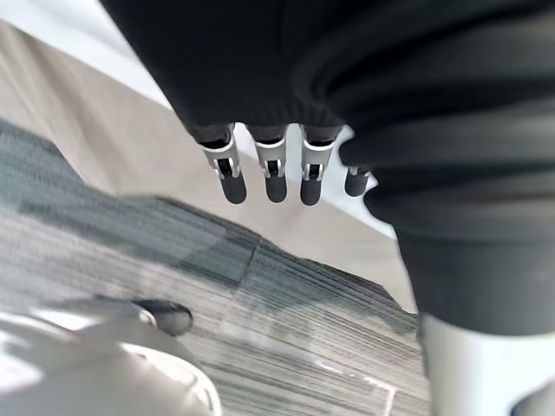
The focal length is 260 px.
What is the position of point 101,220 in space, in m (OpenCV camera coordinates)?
(-0.326, 0.007, 0.469)

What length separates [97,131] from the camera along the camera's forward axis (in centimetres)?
23.5

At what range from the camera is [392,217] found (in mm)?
69

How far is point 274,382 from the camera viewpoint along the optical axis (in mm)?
564

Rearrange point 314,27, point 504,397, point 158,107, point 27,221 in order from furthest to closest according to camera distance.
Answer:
point 27,221, point 158,107, point 504,397, point 314,27

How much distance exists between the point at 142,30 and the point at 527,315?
111mm

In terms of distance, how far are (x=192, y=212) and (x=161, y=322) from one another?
0.696 feet

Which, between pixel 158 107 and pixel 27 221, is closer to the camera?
pixel 158 107

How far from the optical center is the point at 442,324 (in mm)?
75

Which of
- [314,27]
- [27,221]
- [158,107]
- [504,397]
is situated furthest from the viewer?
[27,221]

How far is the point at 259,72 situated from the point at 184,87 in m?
0.03

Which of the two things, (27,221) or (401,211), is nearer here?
(401,211)

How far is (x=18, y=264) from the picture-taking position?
16.58 inches

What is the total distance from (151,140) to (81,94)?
0.06 metres

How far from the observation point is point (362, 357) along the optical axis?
636mm

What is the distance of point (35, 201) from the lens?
1.437ft

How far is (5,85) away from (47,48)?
0.154ft

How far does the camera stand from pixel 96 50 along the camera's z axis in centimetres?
18.1

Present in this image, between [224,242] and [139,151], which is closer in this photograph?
[139,151]

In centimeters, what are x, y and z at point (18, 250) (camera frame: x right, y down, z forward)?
(-43.1, 5.6, 42.3)

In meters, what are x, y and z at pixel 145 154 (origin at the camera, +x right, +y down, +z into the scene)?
(-0.133, -0.059, 0.250)

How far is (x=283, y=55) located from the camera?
0.200ft
